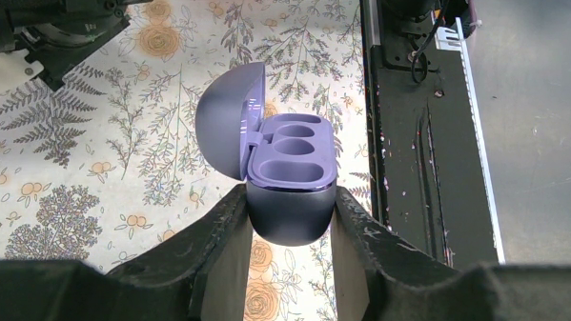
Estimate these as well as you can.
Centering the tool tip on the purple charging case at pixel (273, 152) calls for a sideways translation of 0.5 cm left.
